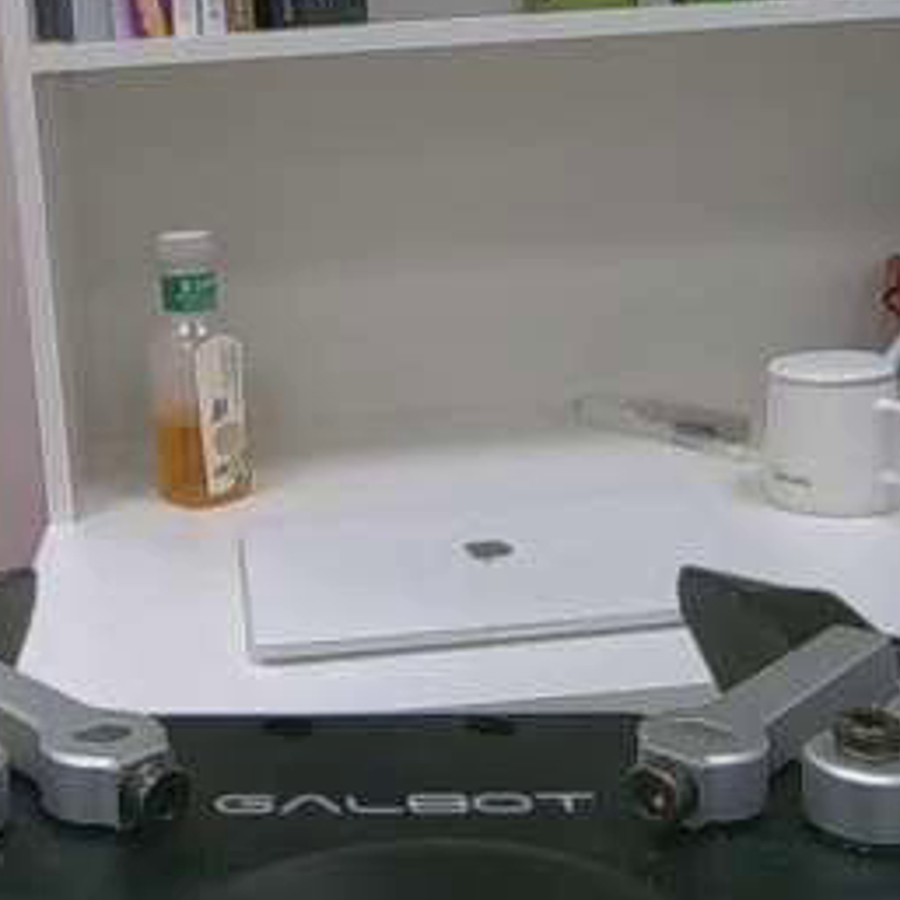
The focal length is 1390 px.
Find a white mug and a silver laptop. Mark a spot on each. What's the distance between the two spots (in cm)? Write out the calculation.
White mug: pixel (849, 442), depth ≈ 90.2 cm
Silver laptop: pixel (348, 583), depth ≈ 82.6 cm
Difference in the image plane ≈ 33.9 cm
Depth difference = 90.2 - 82.6 = 7.6 cm
Distance = √(difference in the image plane² + depth difference²) = √(33.9² + 7.6²) = 34.7 cm
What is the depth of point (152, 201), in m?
1.22
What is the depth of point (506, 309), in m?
1.25
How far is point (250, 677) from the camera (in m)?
0.74
